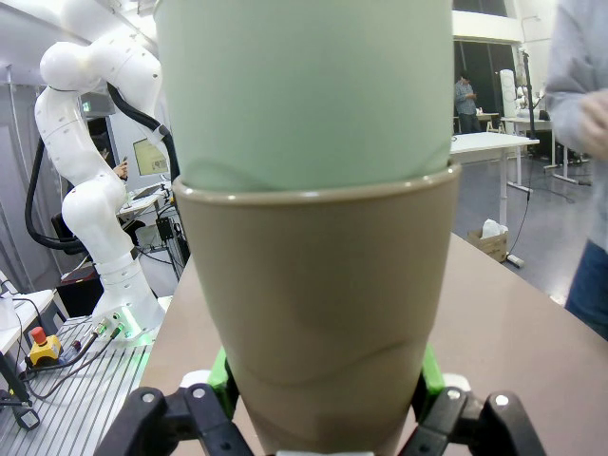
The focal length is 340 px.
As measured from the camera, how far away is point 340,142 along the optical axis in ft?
0.201

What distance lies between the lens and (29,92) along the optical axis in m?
3.231

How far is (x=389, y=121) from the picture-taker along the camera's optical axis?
0.062 meters

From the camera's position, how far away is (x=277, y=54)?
5.4cm

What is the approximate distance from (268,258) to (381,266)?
0.94 inches

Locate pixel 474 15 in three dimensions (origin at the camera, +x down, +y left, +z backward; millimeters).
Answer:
(-3746, -2868, -4394)

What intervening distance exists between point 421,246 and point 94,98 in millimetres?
6591

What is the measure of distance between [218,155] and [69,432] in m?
0.720

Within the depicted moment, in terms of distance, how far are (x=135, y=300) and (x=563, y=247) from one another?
3004 mm

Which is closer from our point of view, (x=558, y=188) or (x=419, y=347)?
(x=419, y=347)

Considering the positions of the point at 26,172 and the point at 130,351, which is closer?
the point at 130,351

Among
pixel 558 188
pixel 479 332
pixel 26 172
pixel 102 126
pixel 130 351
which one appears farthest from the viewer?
pixel 102 126

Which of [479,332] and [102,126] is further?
[102,126]

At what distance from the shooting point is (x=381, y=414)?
95 mm

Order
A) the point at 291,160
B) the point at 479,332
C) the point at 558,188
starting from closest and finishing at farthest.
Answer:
the point at 291,160, the point at 479,332, the point at 558,188

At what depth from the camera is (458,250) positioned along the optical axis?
62.5 cm

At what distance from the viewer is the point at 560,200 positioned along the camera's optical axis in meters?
3.204

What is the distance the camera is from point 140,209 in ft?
7.111

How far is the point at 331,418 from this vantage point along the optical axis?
9.1 centimetres

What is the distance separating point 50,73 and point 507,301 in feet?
3.131

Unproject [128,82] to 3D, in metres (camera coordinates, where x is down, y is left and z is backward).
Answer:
(-0.335, 0.380, -0.615)

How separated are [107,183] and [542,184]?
4929 millimetres

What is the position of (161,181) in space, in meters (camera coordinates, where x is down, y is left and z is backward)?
(-0.545, 1.416, -3.129)
